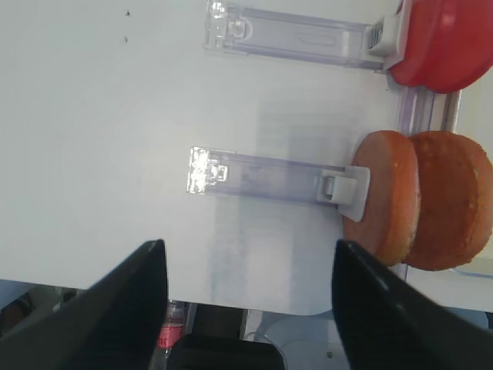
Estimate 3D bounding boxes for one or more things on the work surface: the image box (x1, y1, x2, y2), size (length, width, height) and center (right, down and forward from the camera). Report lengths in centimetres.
1. clear plastic rail: [187, 147, 371, 221], [12.9, 3.7, 5.3], [1.8, -0.3, 28.7] cm

